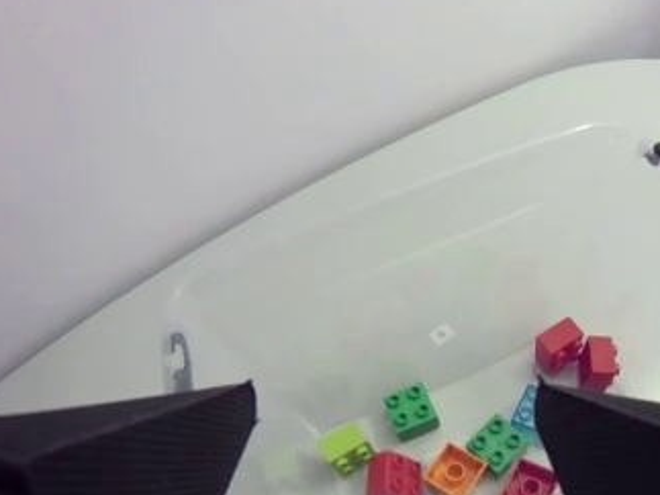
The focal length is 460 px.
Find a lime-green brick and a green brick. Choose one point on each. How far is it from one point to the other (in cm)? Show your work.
Lime-green brick: at (342, 444), depth ≈ 29.8 cm
Green brick: at (409, 412), depth ≈ 31.8 cm
Gap across the image ≈ 5.0 cm
Depth gap = 31.8 - 29.8 = 2.0 cm
Total distance = sqrt(gap across the image^2 + depth gap^2) = sqrt(5.0^2 + 2.0^2) = 5.4 cm
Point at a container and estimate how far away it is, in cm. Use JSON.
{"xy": [393, 295], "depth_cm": 27.3}
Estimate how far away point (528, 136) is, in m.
0.532
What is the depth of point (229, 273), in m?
0.229
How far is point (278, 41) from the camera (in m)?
0.425
